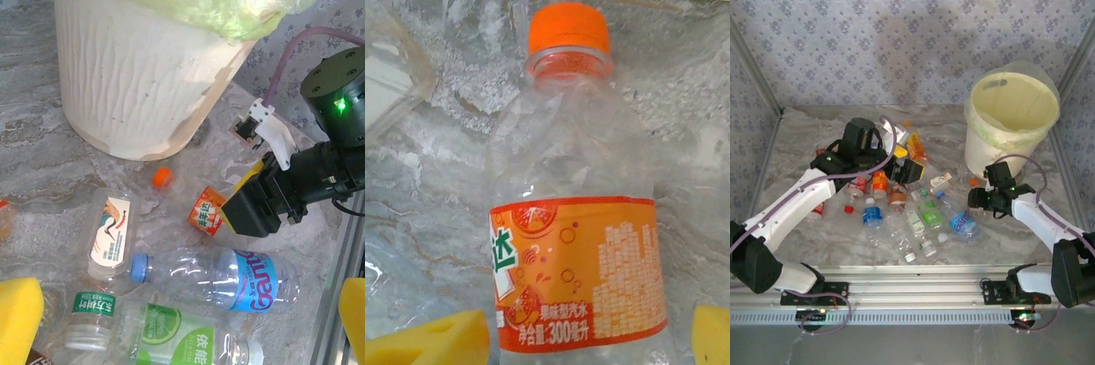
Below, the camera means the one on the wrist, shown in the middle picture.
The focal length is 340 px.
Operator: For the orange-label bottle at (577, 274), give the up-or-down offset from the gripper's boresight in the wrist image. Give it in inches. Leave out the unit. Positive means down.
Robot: -0.5
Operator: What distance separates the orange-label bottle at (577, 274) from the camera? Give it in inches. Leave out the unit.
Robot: 3.6
